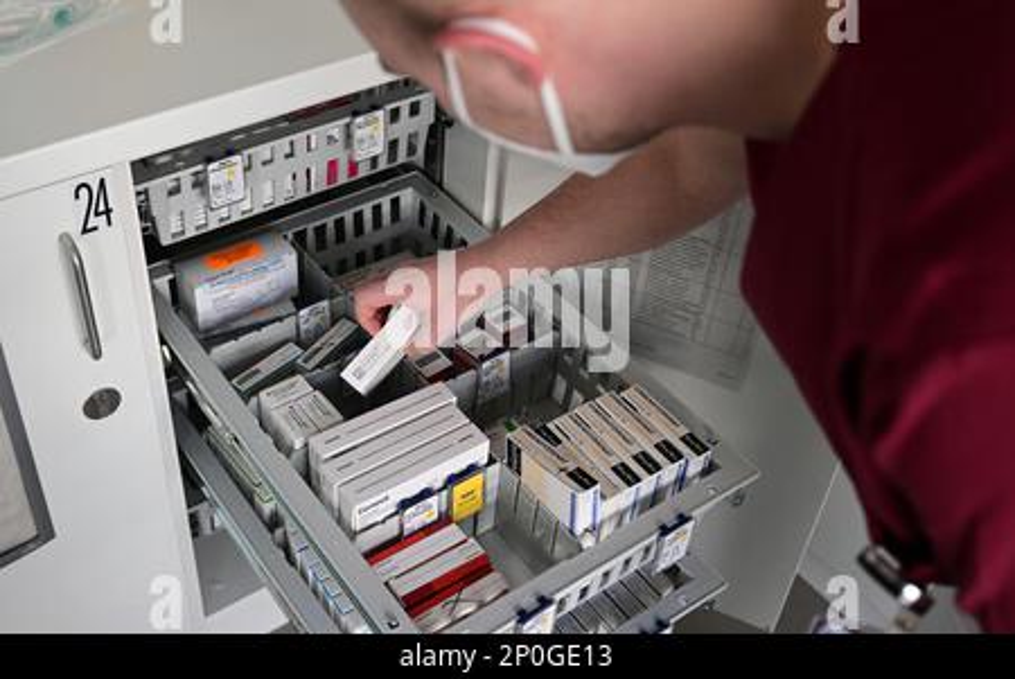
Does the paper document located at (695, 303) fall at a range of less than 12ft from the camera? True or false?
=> true
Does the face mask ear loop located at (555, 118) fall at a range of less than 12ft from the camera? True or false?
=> true
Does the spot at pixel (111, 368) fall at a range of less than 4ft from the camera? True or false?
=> false
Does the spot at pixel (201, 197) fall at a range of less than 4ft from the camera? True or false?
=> false
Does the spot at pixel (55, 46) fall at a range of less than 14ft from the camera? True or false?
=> true
